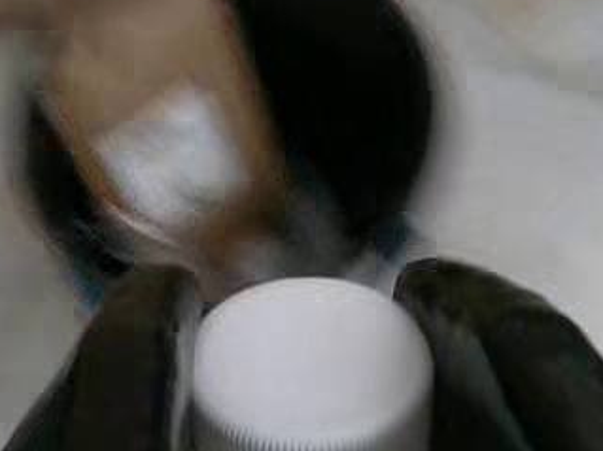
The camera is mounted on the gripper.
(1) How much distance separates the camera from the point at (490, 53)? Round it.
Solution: approx. 34 inches
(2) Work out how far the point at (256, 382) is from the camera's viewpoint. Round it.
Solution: approx. 3 inches
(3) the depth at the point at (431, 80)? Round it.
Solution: approx. 20 inches
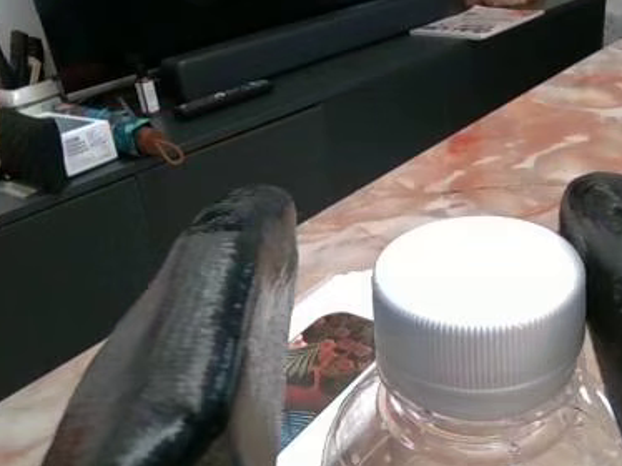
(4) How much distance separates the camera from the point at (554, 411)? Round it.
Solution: approx. 3 inches
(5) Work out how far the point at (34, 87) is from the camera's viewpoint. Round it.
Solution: approx. 49 inches
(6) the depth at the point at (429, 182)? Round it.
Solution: approx. 18 inches
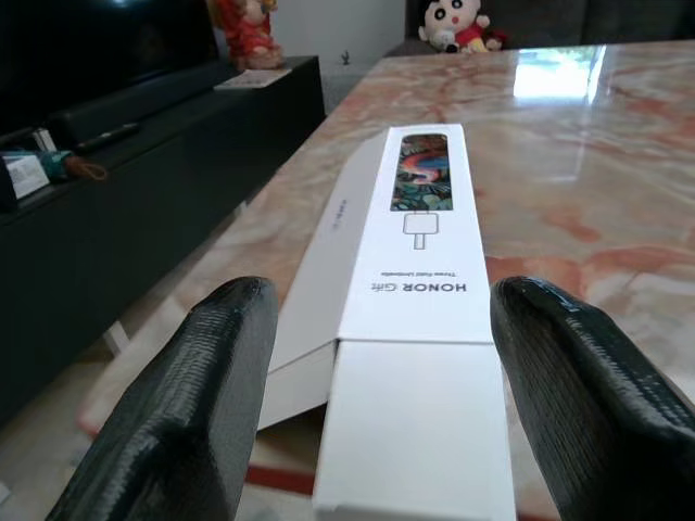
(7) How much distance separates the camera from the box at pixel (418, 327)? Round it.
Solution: approx. 7 inches
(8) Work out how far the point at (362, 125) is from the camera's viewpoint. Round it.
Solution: approx. 21 inches
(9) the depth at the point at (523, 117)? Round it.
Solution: approx. 19 inches
